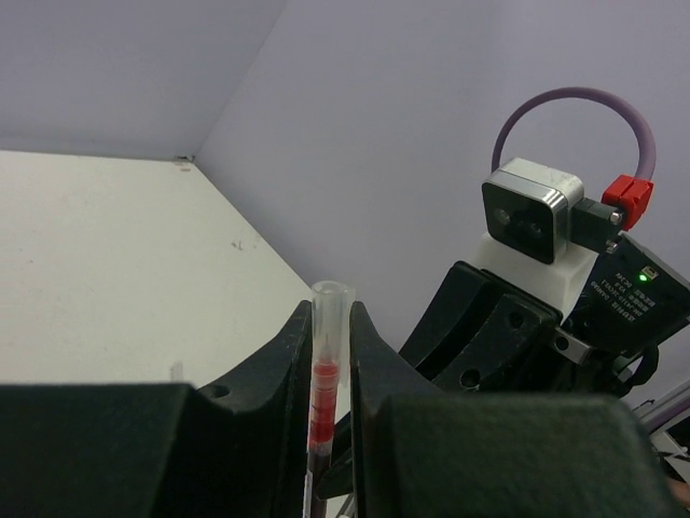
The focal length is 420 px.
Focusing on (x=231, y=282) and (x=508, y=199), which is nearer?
(x=508, y=199)

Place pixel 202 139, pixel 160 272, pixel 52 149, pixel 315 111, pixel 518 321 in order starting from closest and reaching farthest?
pixel 518 321 < pixel 160 272 < pixel 52 149 < pixel 315 111 < pixel 202 139

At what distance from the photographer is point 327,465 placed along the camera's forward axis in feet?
0.573

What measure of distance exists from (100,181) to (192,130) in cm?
29.2

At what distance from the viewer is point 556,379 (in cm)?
20.1

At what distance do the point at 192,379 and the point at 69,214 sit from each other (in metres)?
0.310

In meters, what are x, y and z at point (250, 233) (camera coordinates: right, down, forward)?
(-0.217, -0.062, 0.904)

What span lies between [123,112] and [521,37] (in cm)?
72.2

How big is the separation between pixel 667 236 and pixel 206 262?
772mm

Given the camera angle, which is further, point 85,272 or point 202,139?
point 202,139

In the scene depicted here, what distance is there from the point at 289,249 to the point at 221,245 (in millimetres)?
186

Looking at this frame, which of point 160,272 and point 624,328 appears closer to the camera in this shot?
point 624,328

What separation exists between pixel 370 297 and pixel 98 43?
64.6 cm

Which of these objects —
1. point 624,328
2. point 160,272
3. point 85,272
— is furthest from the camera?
point 160,272

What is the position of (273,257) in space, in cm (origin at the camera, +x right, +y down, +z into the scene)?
(-16.6, -1.1, 89.2)

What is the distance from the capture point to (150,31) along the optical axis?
0.683 metres

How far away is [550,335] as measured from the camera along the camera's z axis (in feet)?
0.625

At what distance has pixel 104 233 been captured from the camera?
0.623m

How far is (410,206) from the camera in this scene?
0.836 m

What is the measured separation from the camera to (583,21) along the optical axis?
678 mm

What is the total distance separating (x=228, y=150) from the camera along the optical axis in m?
0.980

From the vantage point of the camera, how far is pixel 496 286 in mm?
209

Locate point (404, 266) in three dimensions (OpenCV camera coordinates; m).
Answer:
(0.108, 0.007, 0.858)
